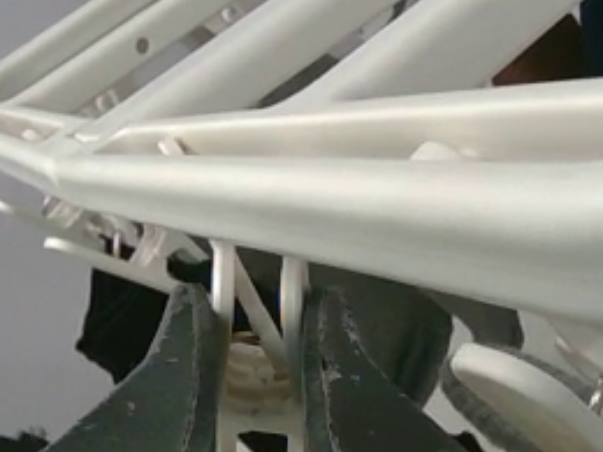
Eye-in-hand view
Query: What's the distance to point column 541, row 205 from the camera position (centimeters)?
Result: 9.1
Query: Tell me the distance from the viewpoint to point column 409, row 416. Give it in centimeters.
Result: 9.4
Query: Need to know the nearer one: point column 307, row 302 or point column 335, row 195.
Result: point column 335, row 195
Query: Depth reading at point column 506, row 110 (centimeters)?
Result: 11.6
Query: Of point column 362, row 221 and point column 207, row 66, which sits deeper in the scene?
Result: point column 207, row 66
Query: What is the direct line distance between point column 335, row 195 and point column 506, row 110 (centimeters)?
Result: 2.5
